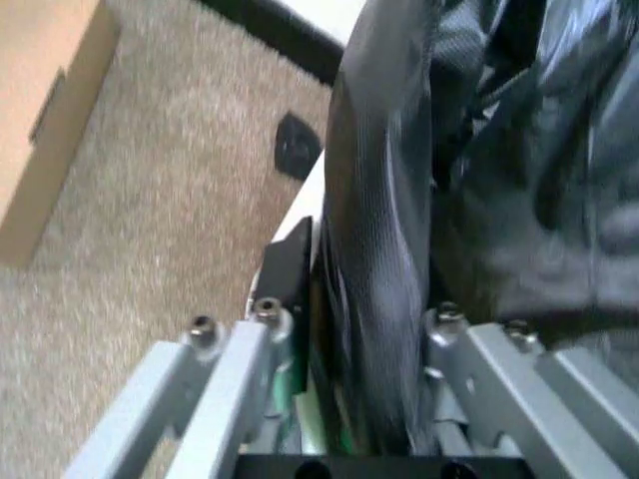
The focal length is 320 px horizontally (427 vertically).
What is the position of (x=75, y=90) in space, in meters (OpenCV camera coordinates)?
(-0.202, -0.095, 0.265)

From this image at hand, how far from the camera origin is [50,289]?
0.27 metres

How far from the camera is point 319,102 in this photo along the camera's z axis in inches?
15.92

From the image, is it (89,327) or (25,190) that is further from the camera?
(89,327)

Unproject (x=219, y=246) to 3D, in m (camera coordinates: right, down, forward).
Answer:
(-0.101, 0.004, 0.331)

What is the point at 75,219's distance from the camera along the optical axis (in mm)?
283

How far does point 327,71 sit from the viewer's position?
1.298ft

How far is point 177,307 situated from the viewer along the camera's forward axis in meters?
0.31

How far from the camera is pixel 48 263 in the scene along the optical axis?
0.27m

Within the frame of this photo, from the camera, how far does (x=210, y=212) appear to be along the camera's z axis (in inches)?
13.10

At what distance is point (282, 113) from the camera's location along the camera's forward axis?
15.02 inches

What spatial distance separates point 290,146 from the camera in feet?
1.24

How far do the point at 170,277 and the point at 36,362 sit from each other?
0.11 metres

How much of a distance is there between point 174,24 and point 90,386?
28.1 cm

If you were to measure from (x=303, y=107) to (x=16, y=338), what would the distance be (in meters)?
0.32

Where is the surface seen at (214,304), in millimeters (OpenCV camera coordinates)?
(-103, 47, 320)

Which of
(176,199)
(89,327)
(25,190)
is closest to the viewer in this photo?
(25,190)

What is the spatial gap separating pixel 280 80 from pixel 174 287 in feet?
0.71

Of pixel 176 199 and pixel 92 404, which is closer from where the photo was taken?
pixel 92 404

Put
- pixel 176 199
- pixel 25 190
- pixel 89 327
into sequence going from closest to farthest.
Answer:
pixel 25 190
pixel 89 327
pixel 176 199

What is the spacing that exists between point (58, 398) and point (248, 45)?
32.0cm

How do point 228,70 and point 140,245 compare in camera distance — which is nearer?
point 140,245

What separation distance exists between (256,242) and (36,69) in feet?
0.68
